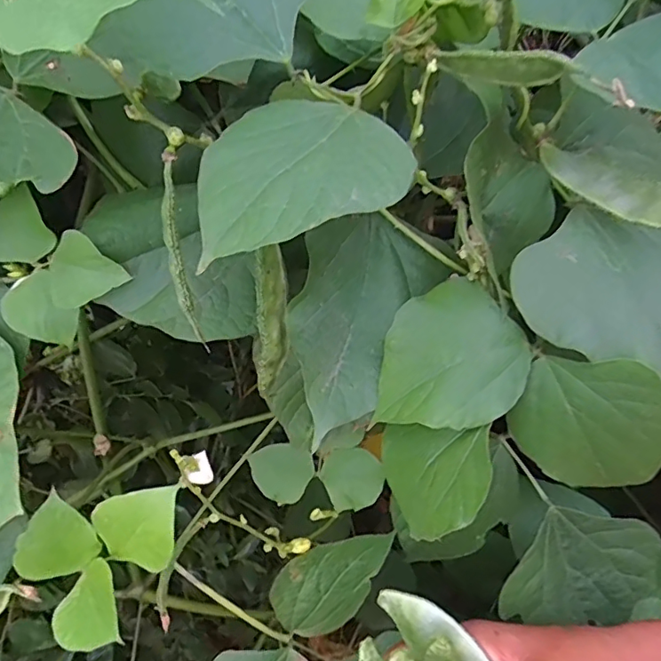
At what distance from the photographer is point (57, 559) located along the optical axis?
218 millimetres

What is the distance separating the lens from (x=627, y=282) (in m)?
0.193

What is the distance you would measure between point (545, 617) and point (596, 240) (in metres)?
0.218

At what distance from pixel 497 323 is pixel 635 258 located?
55 millimetres

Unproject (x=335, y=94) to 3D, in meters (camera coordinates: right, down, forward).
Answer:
(0.002, -0.079, 0.178)

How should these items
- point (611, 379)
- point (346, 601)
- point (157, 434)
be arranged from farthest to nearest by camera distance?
point (157, 434)
point (346, 601)
point (611, 379)

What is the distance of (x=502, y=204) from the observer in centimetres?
22.3

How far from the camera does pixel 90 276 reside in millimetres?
201

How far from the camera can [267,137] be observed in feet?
0.528

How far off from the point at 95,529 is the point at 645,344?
0.224 meters

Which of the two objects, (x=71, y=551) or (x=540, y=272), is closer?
(x=540, y=272)

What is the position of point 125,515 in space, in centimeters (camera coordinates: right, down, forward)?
(-8.4, 7.6, 21.7)

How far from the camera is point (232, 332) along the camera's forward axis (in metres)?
0.217

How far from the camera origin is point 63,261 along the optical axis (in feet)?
0.667

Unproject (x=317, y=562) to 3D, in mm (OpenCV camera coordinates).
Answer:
(-8, 136, 311)

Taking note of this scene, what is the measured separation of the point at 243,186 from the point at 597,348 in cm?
13.2

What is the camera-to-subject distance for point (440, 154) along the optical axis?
255 millimetres

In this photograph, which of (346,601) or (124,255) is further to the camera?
(346,601)

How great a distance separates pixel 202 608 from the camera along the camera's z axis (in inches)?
17.53

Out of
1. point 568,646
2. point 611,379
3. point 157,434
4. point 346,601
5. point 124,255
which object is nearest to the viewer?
point 611,379

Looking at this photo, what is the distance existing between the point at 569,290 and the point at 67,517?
215 mm

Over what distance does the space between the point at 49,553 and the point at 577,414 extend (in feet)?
0.707

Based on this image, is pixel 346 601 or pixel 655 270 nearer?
pixel 655 270
